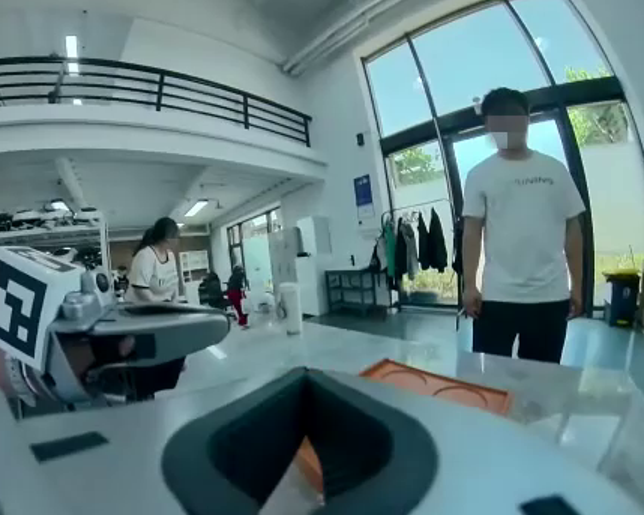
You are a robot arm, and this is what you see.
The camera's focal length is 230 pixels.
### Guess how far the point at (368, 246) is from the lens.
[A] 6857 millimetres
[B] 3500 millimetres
B

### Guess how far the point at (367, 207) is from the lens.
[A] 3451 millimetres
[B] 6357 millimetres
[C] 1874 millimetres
A

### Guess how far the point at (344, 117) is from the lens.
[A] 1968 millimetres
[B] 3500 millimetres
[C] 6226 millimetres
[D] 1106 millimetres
B

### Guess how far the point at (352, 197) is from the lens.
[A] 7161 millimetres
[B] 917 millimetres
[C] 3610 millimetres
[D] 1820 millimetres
C

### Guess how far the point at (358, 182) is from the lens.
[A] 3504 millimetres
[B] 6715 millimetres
A

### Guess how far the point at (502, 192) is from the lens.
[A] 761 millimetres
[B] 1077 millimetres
A

